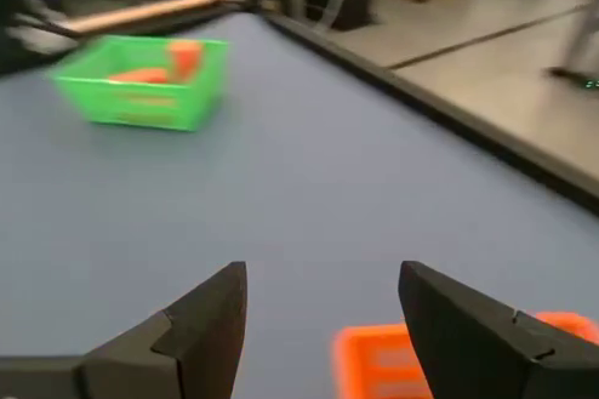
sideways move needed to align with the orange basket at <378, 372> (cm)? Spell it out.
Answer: three centimetres to the right
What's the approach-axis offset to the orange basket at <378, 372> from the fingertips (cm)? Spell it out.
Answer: five centimetres
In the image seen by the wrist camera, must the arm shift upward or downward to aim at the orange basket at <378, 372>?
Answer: down
